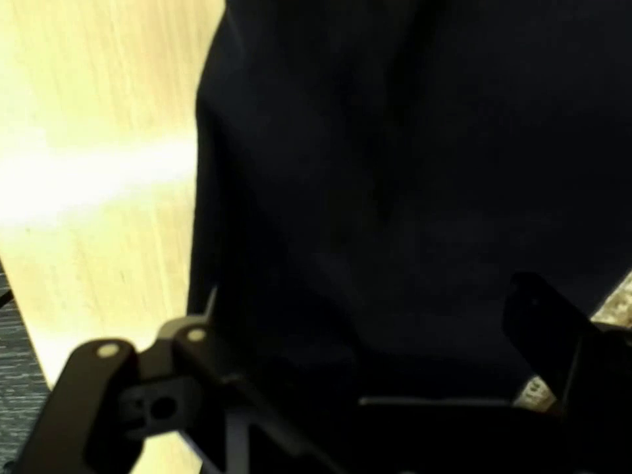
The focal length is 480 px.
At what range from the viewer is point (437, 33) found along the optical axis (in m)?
0.152

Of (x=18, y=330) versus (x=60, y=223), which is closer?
(x=60, y=223)

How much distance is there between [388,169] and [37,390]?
2163 millimetres

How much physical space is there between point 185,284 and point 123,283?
3.1cm

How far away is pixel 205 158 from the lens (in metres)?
0.176

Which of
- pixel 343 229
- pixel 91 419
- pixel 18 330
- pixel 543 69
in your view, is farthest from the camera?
pixel 18 330

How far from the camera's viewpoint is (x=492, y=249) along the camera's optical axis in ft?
0.593

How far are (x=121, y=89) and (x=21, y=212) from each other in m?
0.082

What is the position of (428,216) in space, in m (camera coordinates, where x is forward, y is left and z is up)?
(0.180, -0.041, 0.008)

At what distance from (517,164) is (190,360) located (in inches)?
4.91

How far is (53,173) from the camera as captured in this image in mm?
194

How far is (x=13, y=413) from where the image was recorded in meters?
1.997

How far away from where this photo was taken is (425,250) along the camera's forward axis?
0.185 metres

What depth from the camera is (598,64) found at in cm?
14.8

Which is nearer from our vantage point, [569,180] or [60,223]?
[569,180]

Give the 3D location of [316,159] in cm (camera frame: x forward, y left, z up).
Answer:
(17.2, 0.0, 2.8)

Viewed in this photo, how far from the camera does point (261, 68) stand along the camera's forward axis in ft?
0.523

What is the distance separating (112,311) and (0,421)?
237.0cm

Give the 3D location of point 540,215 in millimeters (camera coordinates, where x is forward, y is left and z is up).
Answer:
(173, -78, 7)

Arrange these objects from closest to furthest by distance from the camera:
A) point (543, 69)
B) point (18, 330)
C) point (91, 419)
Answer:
point (91, 419), point (543, 69), point (18, 330)

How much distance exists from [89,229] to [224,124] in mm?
82

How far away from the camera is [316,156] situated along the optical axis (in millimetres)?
172
